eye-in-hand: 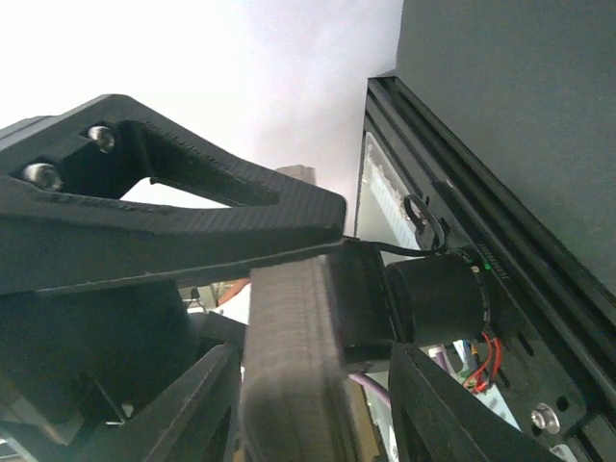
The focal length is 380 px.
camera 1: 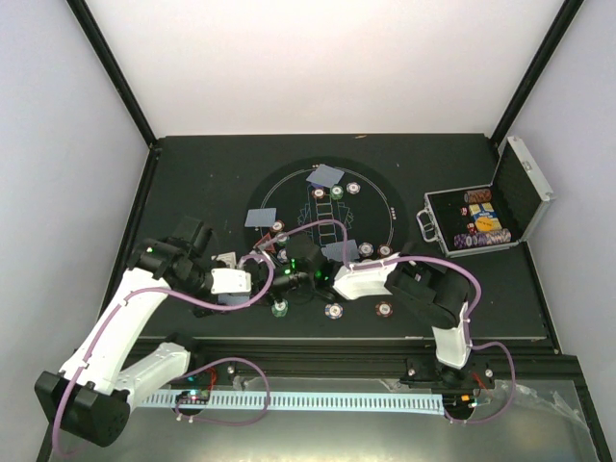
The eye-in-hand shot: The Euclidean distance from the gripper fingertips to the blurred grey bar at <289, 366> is 1 inch.
